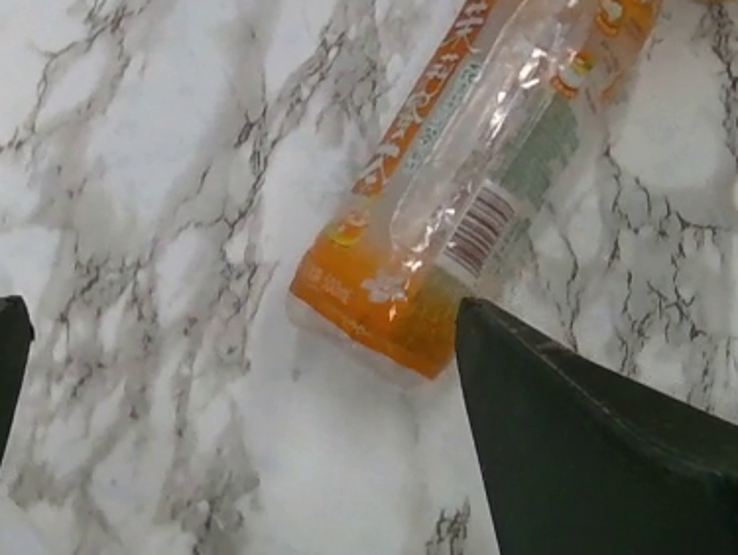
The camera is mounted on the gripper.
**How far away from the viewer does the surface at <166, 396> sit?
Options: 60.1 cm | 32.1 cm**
32.1 cm

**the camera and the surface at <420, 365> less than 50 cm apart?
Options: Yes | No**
Yes

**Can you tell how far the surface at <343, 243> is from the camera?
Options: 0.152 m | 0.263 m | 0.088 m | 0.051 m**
0.263 m

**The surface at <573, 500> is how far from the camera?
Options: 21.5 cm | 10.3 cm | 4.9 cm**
10.3 cm

